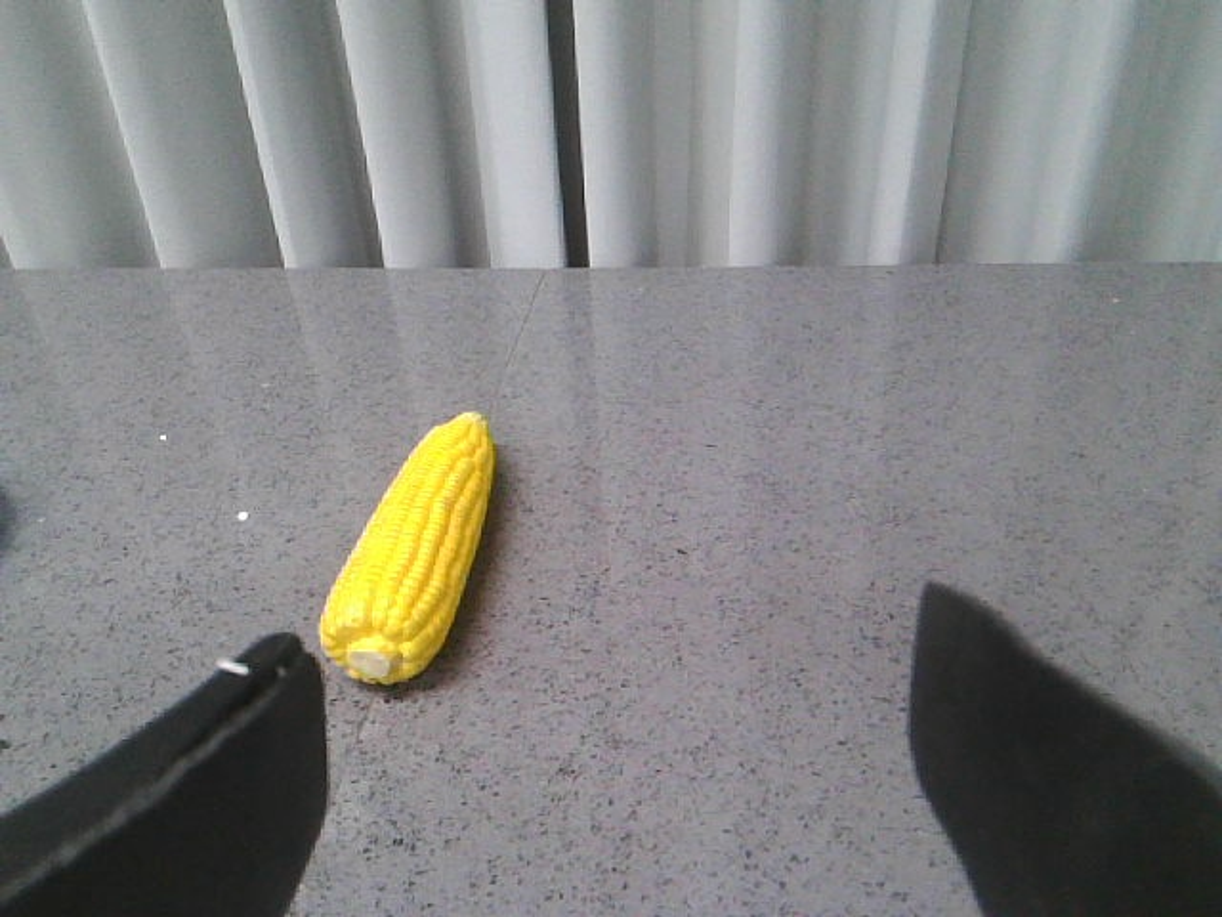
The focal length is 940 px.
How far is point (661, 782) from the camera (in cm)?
34.5
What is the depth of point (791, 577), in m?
0.436
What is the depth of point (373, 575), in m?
0.381
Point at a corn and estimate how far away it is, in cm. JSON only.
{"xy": [392, 602], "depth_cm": 36.9}
